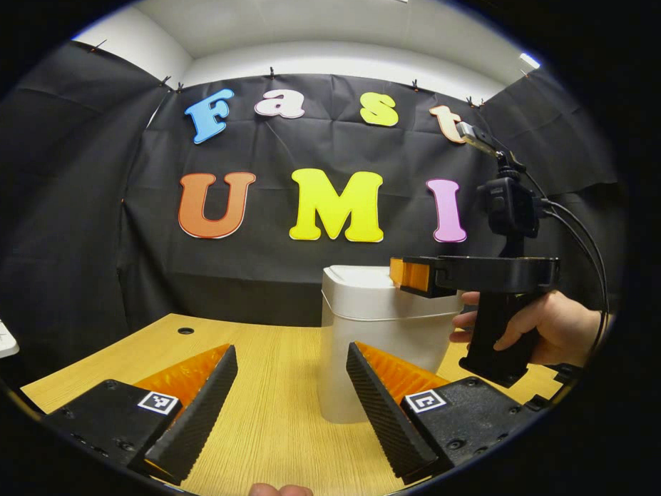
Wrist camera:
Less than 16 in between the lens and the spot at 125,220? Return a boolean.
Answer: False
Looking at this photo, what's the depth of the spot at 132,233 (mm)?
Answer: 613
